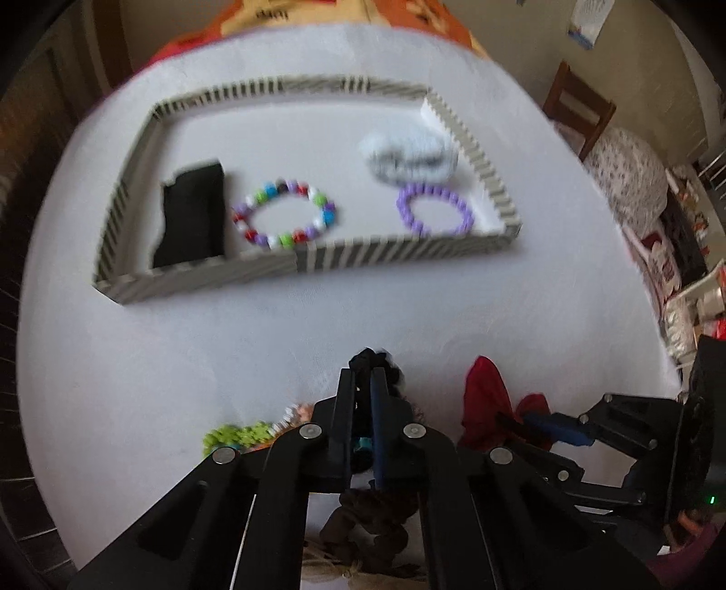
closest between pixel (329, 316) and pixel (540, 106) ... Pixel (329, 316).
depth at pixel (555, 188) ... 31.0 centimetres.
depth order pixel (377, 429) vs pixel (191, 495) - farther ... Pixel (377, 429).
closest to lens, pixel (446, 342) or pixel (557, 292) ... Pixel (446, 342).
